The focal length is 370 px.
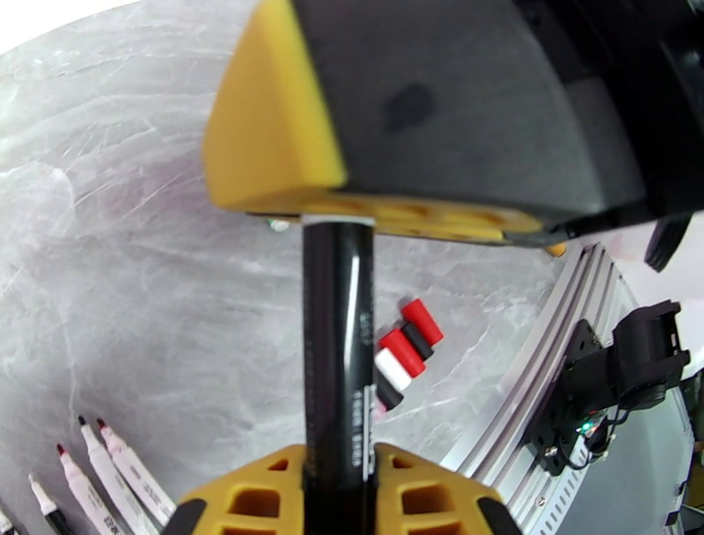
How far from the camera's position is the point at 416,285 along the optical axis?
1.030 feet

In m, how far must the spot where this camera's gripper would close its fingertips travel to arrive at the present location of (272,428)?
0.147

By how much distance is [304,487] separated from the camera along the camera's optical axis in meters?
0.070

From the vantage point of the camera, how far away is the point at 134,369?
0.664 feet

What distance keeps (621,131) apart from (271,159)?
0.052m

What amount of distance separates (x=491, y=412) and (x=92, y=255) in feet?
1.125

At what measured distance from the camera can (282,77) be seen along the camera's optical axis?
4.3cm

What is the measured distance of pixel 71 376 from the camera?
18.1 cm

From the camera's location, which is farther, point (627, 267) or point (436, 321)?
point (627, 267)

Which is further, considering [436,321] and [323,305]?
[436,321]

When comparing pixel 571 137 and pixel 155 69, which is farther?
pixel 155 69

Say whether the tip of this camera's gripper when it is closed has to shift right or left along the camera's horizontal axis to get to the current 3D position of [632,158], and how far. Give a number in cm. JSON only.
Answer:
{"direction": "right", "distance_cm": 4.0}

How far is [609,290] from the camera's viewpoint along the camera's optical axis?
17.90 inches

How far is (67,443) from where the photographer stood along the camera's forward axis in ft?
0.529

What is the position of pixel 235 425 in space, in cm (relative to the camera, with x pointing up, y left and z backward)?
(-9.3, 6.8, -21.3)

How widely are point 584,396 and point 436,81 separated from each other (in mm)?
369

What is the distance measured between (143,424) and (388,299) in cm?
20.6

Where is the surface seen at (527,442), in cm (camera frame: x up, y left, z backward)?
(-14.9, -16.7, -27.8)

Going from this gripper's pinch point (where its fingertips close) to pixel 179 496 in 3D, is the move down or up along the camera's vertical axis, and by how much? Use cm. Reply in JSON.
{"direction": "down", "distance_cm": 8.5}

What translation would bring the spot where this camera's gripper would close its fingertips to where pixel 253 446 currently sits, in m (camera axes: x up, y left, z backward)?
(-0.058, 0.059, -0.121)

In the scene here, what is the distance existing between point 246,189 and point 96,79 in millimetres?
395

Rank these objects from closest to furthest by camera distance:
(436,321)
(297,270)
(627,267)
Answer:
(297,270) < (436,321) < (627,267)

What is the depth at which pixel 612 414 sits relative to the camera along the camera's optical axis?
332mm

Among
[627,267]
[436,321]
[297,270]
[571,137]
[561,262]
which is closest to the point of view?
[571,137]

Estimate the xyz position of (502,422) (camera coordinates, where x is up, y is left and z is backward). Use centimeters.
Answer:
(-12.8, -14.1, -28.6)

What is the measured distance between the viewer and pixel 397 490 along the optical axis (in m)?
0.068

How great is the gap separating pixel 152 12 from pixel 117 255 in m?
0.411
